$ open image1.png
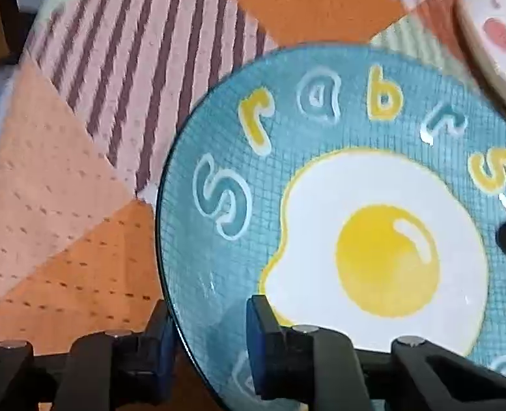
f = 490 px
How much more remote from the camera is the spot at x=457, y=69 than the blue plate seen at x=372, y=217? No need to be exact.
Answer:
Depth difference is 0.11 m.
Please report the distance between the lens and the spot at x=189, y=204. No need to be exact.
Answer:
Close to 0.17 m.
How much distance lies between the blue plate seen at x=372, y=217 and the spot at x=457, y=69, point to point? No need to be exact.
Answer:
approx 0.18 m
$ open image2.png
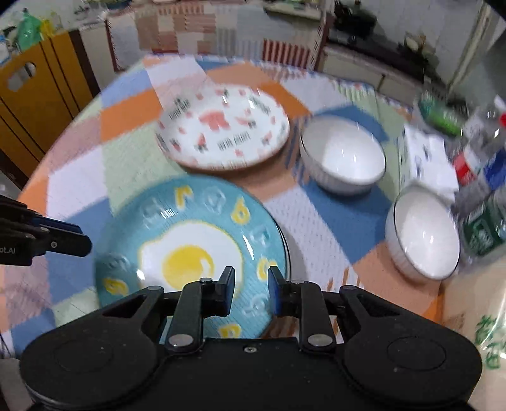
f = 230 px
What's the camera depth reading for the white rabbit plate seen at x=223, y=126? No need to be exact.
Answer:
Around 0.35 m.
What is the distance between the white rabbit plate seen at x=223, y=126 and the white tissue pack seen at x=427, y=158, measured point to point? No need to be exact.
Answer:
~0.33 m
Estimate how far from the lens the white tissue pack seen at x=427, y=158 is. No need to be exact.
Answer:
Its depth is about 0.28 m.
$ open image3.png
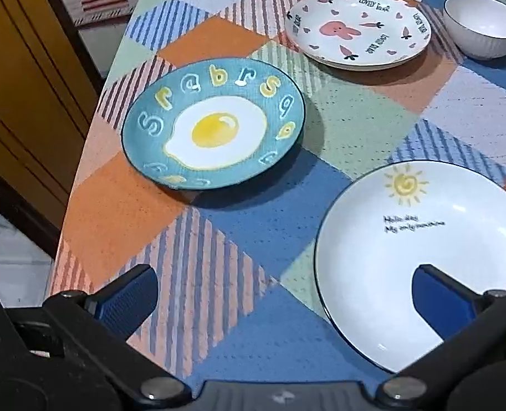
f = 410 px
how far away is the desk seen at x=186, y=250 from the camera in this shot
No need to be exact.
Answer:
Roughly 0.37 m.
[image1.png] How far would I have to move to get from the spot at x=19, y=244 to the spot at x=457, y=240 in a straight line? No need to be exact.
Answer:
Roughly 0.19 m.
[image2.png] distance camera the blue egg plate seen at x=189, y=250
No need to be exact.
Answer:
Maybe 0.25 m.
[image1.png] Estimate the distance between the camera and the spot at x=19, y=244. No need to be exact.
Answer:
The camera is 0.18 m from the spot at x=19, y=244.
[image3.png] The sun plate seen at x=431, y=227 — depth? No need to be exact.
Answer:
Roughly 0.35 m.
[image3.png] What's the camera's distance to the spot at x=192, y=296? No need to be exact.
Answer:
It's about 0.35 m away.
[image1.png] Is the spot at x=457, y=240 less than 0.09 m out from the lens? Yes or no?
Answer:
No
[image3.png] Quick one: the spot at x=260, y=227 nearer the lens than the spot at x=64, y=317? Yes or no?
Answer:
No
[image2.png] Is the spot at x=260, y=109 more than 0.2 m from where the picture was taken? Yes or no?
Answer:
Yes
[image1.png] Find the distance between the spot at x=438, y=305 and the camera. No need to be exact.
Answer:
I'd say 0.19 m.
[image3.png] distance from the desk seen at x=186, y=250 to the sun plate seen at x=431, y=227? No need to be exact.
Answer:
~0.22 m
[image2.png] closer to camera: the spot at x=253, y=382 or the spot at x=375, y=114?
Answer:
Pretty sure it's the spot at x=253, y=382.
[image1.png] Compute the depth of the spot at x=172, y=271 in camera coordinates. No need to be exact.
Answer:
0.15 m.
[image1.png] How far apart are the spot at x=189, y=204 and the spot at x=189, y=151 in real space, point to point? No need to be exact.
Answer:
approx 0.02 m
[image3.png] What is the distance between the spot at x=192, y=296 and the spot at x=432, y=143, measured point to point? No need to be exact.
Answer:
It comes to 0.29 m.
